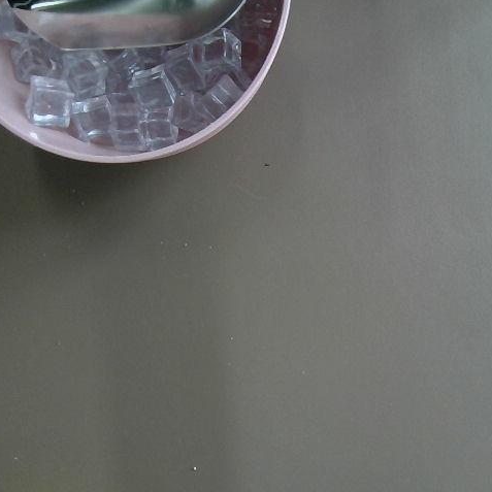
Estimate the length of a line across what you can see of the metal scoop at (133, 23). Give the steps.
Actual size: about 11.9 cm
Edge pixels: (25, 23), (225, 23)
Apparent size = 225 - 25 = 200 px
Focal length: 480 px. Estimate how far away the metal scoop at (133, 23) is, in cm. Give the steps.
Depth = focal length * actual size / apparent size = 480 * 11.9 / 200 = 28.6 cm
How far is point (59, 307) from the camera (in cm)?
36.2
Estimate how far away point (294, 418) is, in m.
0.359
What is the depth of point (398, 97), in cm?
35.5
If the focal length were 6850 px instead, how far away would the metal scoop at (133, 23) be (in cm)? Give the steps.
Depth = focal length * actual size / apparent size = 6850 * 11.9 / 200 = 407.6 cm
